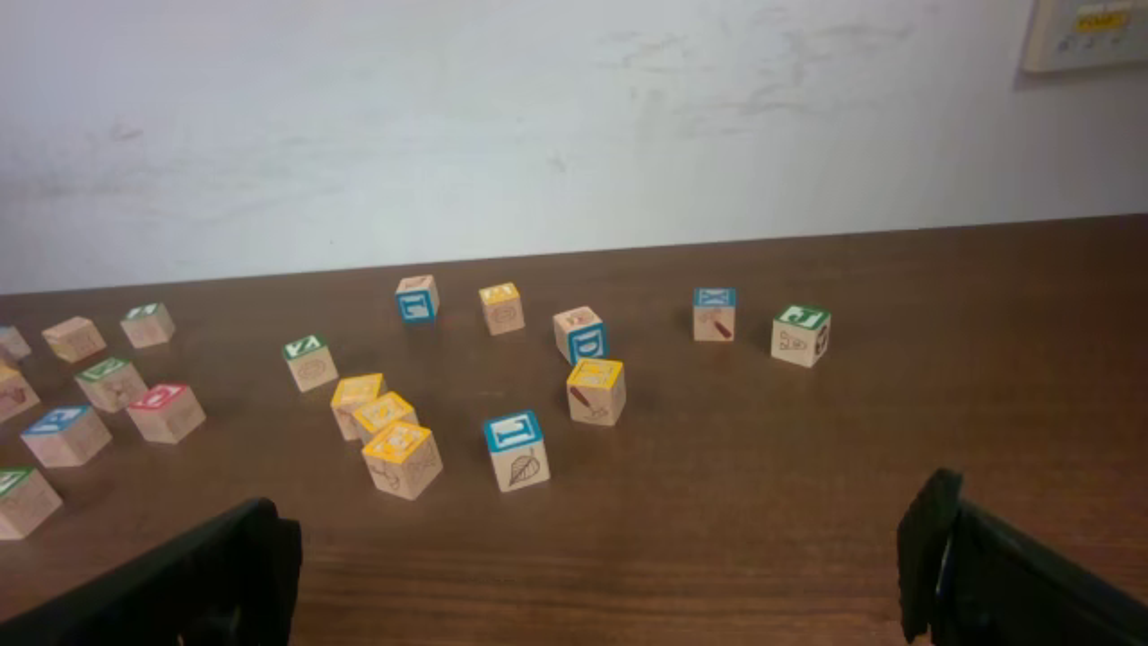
Query: Suppose wrapping paper unrolled sideways across the frame reached the cube seen at x=799, y=347 first and the block seen at x=515, y=445 second. Which edge, left or right, did it start at?
Result: right
Query: Suppose the cube seen at x=799, y=347 stays put and the block seen at x=515, y=445 is blown away from it. Would the block seen at x=515, y=445 drift to the right in the photo?
Result: no
